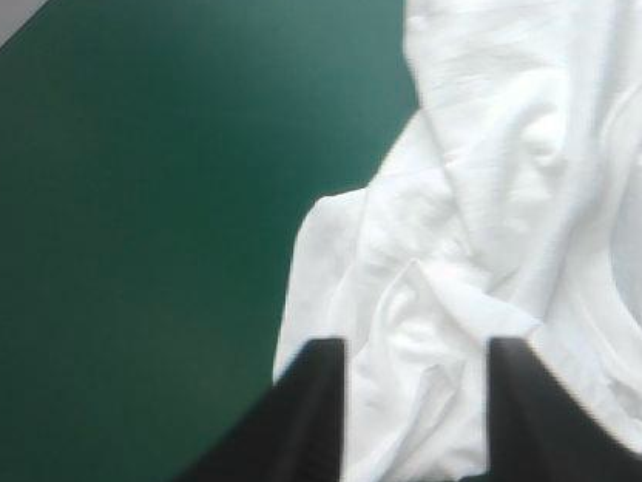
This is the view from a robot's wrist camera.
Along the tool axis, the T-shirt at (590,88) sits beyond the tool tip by 0.31 m.
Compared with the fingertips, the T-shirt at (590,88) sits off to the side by 0.10 m to the right.
